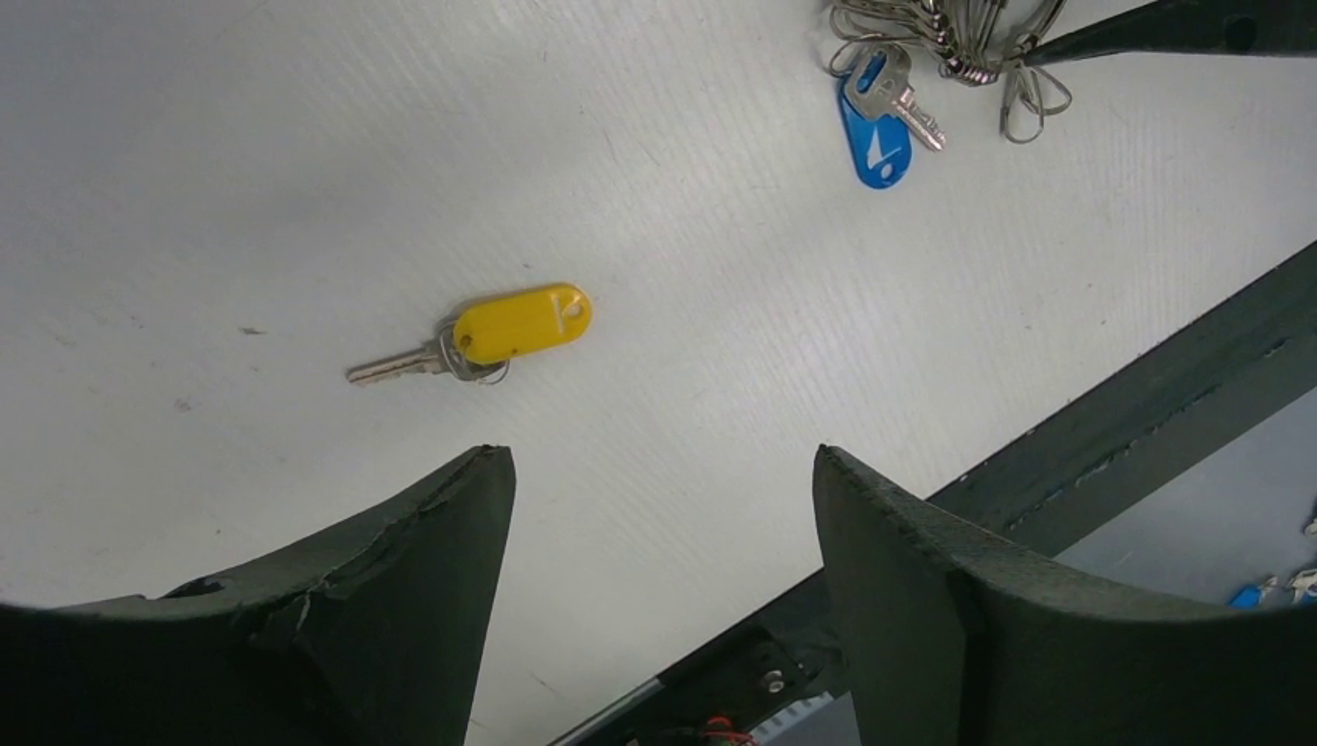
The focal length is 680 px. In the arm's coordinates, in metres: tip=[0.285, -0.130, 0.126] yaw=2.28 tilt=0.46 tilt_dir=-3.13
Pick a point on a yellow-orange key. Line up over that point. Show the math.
Yellow-orange key: at (514, 325)
Where the gripper would land: (572, 280)
Error right in the picture ≈ -0.022 m
Error up in the picture ≈ -0.012 m
Picture right, in the arm's axes = (cos(yaw), sin(yaw)) = (cos(2.28), sin(2.28)) = (-0.651, 0.759)
Picture up, in the arm's axes = (-sin(yaw), cos(yaw)) = (-0.759, -0.651)
Move = error right * picture right + error up * picture up = -0.022 * (-0.651, 0.759) + (-0.012) * (-0.759, -0.651) = (0.023, -0.009) m
Goal = tip + move = (0.285, -0.130) + (0.023, -0.009) = (0.308, -0.139) m
Length of the move = sqrt(0.023^2 + (-0.009)^2) = 0.025 m
Lined up before the move (within 0.02 m)? 0.025 >= 0.02, so no
